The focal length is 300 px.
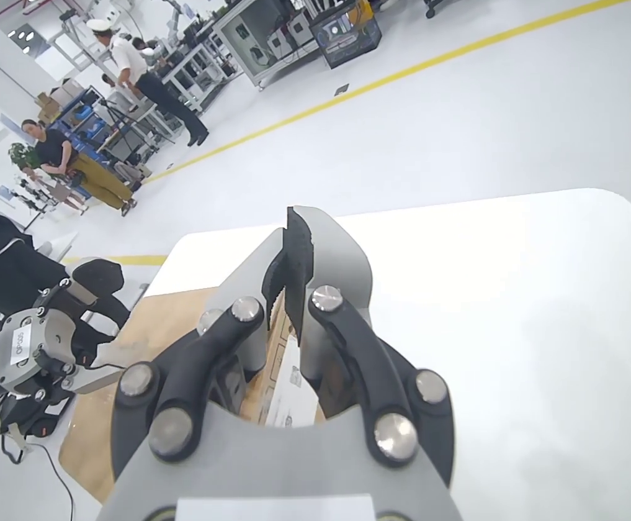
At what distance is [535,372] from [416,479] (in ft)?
1.03

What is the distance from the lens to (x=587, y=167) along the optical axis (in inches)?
39.05

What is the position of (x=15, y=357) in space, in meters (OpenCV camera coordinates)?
(-0.263, 0.087, 0.235)

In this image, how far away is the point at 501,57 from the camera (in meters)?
1.50

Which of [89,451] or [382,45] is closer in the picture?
[89,451]

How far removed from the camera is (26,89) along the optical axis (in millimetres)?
3462

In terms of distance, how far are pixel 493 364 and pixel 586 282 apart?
0.13 m

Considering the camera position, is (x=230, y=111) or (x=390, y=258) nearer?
(x=390, y=258)

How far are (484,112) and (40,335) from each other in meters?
1.71

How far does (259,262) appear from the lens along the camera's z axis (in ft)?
0.35

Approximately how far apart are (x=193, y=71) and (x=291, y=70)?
2.06 metres

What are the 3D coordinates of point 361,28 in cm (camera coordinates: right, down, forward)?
(38.4, -193.1, 231.1)

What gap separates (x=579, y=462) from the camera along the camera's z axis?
251 mm

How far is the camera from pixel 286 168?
208.5 cm

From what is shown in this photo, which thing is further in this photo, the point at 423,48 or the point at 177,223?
the point at 177,223

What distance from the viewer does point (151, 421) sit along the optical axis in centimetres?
6.3

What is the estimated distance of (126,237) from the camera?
10.198 ft

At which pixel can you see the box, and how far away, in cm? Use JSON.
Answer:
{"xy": [165, 325], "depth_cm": 38.9}
